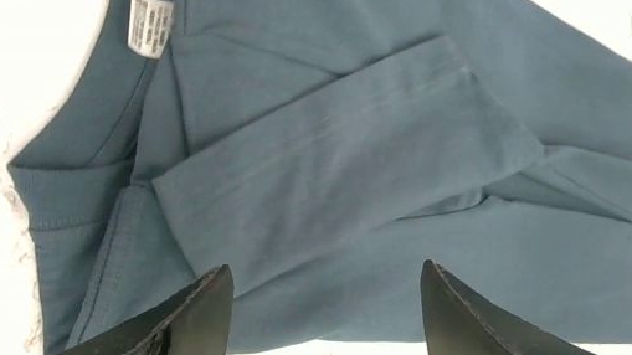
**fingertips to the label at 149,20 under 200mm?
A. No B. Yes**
B. Yes

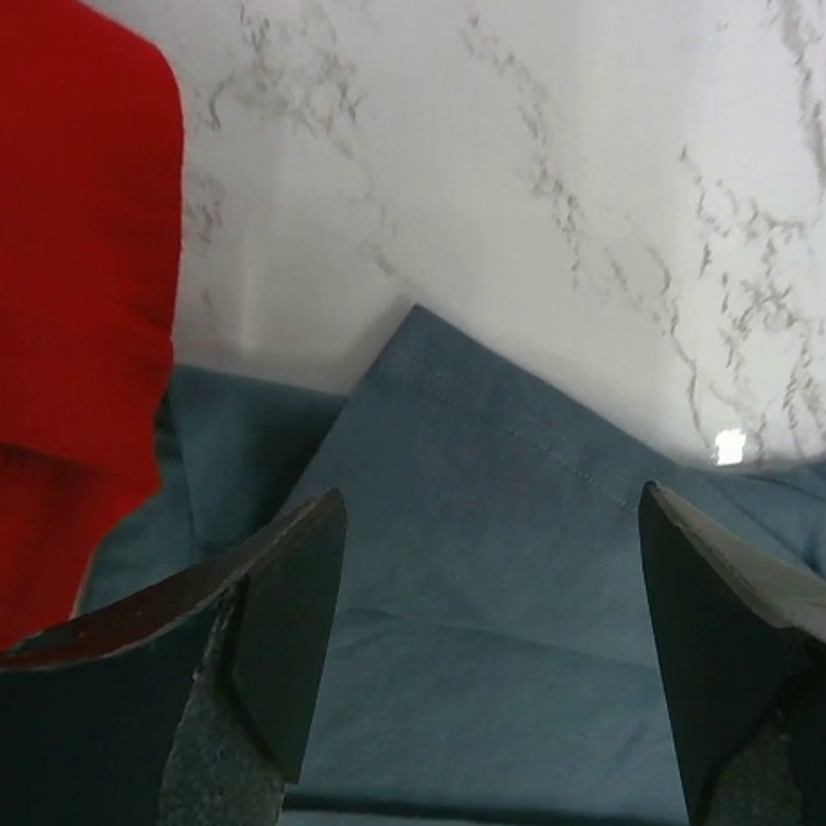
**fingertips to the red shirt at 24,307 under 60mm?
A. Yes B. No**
B. No

